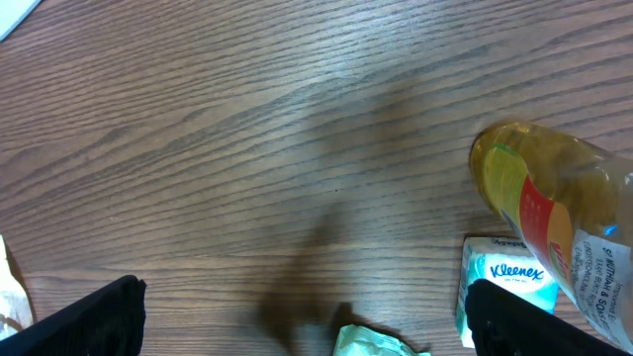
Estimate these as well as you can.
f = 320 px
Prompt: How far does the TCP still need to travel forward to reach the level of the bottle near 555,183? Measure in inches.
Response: around 1.4 in

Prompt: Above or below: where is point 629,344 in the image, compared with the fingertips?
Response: below

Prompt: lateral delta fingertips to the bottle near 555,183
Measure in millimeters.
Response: right by 90 mm

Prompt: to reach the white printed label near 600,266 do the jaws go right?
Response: yes

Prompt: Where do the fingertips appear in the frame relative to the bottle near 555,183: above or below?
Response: below

